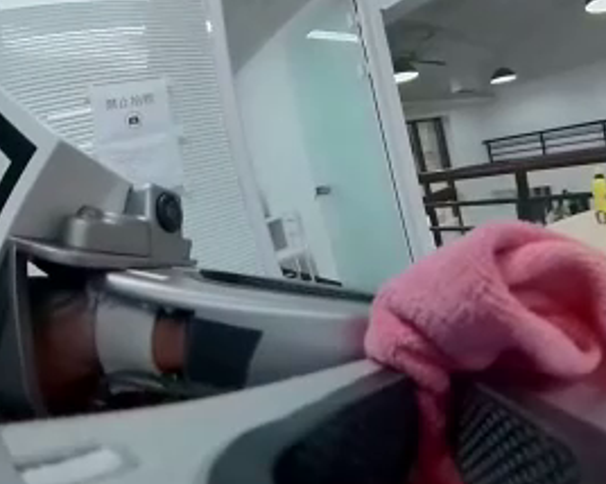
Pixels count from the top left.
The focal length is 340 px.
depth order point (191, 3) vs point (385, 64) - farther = point (385, 64)
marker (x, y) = not in frame
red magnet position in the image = no red magnet visible
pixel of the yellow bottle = (600, 200)
